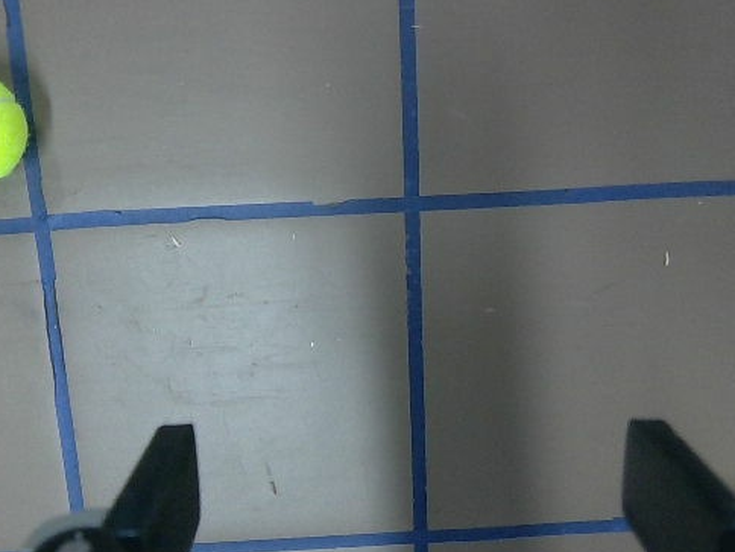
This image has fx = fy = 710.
I want to know how far the surface at x=43, y=99 is from the camera. Use a full sentence.
The surface at x=43, y=99 lies at roughly 432 millimeters from the camera.
Say whether the surface at x=108, y=152 sits closer to the lens than the surface at x=125, y=511 does. Reply YES or NO.
NO
Along the viewing direction, how far away is the surface at x=158, y=148? Use a full sentence.
The distance between the camera and the surface at x=158, y=148 comes out to 441 millimeters.
How distant is the surface at x=125, y=511 from the surface at x=113, y=444? Use a full sentence.
The direct distance between the surface at x=113, y=444 and the surface at x=125, y=511 works out to 403 millimeters.
Depth reading at the surface at x=113, y=444? Use a full sentence.
The distance between the camera and the surface at x=113, y=444 comes out to 483 millimeters.
Say whether the surface at x=9, y=157 is located less than 300 millimeters from the camera that shot this. Reply YES or NO.
NO
distance from the surface at x=158, y=148 to the surface at x=43, y=99? Use a full sentence.
The 3D distance between the surface at x=158, y=148 and the surface at x=43, y=99 comes to 75 millimeters.
Need depth of the surface at x=252, y=300 from the camera. Use a full sentence.
The camera sees the surface at x=252, y=300 at a depth of 465 millimeters.
